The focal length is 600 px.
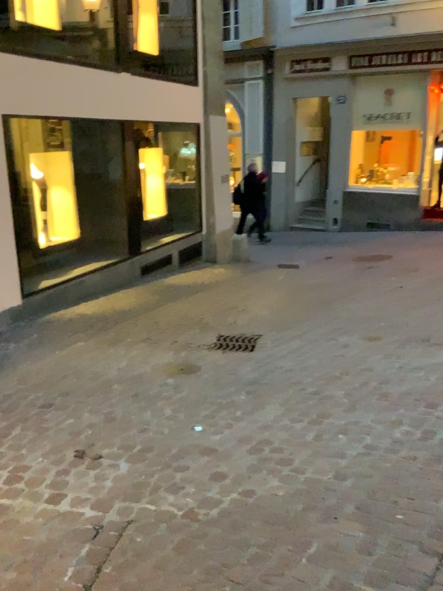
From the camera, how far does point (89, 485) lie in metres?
2.76

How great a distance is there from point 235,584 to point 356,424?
1.46 meters

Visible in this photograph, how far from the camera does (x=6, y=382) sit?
13.4ft

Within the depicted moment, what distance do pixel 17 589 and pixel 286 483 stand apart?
3.92 feet

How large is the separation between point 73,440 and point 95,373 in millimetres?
1066

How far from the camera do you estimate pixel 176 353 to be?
4.73m

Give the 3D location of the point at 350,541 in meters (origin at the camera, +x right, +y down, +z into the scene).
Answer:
(0.49, 0.93, 2.22)

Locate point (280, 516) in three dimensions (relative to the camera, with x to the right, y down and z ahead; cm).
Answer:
(24, 91, 243)

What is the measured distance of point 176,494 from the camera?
2.67 metres

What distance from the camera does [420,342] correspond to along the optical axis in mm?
4720

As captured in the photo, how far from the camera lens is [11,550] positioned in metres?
2.29

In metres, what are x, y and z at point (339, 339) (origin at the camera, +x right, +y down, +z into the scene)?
(0.98, 0.37, 4.94)

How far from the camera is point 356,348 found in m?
4.69

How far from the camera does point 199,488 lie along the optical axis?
2.71 m

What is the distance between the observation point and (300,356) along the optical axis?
4588mm
